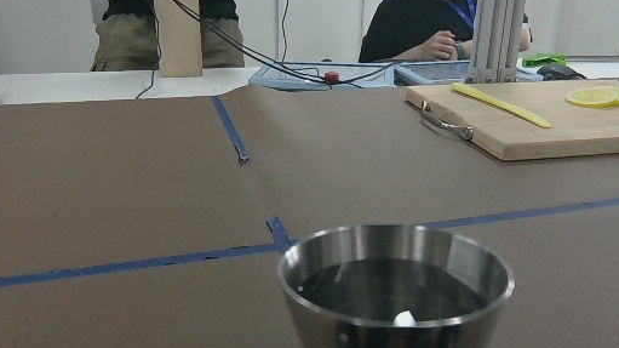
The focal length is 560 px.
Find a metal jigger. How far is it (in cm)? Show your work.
Pixel: (364, 340)
Edges: (301, 337), (488, 337)
Apparent size = 488 - 301 = 187 px
True size ~ 5.3 cm
Distance from the camera = focal length * true size / apparent size = 560 * 5.3 / 187 = 15.9 cm
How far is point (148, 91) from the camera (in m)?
1.14
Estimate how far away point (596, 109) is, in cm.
64.6
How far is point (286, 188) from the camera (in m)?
0.45
